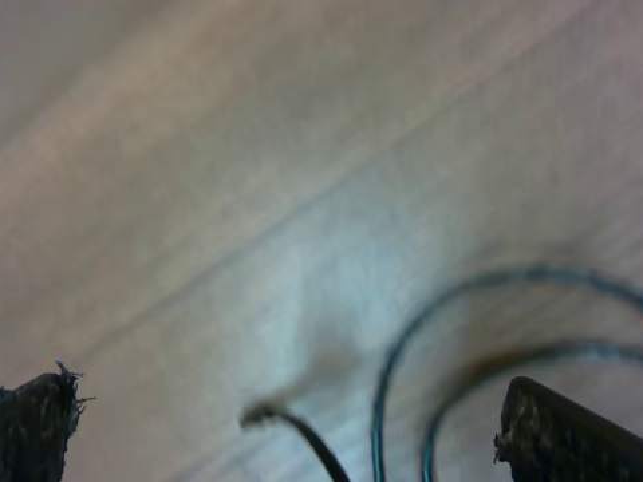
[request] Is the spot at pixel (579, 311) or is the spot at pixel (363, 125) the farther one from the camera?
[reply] the spot at pixel (363, 125)
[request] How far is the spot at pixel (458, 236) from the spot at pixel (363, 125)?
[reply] approx. 7.7 centimeters
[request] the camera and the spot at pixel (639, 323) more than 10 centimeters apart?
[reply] yes
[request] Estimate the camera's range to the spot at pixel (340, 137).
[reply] approx. 23.8 centimeters
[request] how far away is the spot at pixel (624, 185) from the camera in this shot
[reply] approx. 20.6 centimeters
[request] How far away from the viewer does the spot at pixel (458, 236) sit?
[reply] approx. 21.8 centimeters
